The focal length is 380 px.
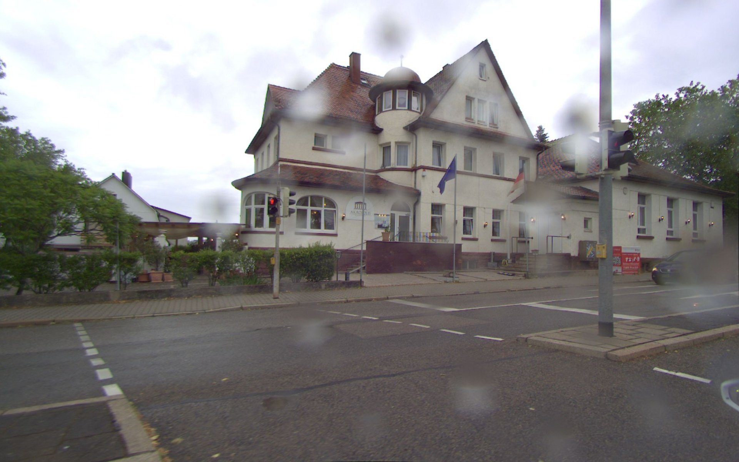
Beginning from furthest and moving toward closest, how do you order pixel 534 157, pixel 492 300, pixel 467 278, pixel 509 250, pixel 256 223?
pixel 534 157
pixel 509 250
pixel 256 223
pixel 467 278
pixel 492 300

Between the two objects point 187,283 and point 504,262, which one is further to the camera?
point 504,262

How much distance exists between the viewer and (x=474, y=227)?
23.1 metres

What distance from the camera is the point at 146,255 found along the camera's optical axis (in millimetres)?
15896

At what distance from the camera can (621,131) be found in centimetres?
548

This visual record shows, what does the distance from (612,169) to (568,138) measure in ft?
2.71

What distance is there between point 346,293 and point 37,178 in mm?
9996

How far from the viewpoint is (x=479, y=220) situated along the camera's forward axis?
76.3 ft

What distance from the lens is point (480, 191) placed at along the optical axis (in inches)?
919

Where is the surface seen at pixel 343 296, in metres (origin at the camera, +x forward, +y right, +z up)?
(11.57, -0.87, -1.84)

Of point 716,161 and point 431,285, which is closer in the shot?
point 431,285

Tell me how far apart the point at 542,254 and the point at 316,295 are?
45.1ft

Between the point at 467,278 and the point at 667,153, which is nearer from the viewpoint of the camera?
the point at 467,278

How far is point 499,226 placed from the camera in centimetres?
2431

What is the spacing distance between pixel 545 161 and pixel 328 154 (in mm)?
16475

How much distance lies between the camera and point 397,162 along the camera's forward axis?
22.3 meters

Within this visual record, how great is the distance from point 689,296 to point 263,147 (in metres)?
22.4

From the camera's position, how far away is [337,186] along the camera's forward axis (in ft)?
64.8

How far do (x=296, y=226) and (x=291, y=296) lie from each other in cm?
813

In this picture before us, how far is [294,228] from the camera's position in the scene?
18660mm

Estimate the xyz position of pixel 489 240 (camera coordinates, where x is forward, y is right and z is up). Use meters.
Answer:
(23.60, 7.26, -0.42)

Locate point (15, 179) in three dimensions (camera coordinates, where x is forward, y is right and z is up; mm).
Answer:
(9396, -8834, 1279)

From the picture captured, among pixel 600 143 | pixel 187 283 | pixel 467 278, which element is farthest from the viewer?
pixel 467 278
